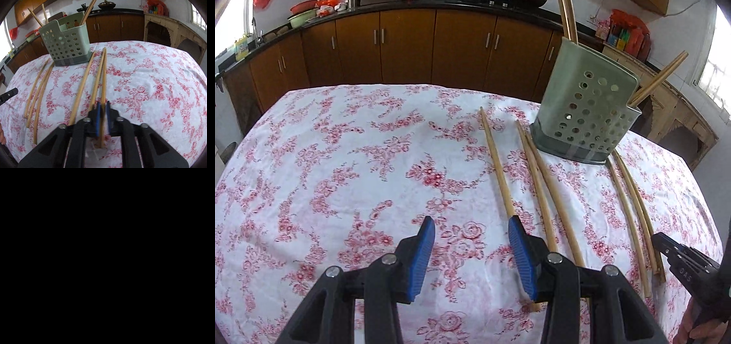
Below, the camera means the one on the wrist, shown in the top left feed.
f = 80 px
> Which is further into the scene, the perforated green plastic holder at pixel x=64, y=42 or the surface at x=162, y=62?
surface at x=162, y=62
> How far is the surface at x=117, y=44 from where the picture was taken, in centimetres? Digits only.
26.9
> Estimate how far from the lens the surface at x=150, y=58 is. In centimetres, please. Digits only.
20.3
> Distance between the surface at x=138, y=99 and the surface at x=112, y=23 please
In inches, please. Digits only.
49.8
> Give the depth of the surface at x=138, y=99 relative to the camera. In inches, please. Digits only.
5.0
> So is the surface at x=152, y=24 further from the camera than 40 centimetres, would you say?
Yes
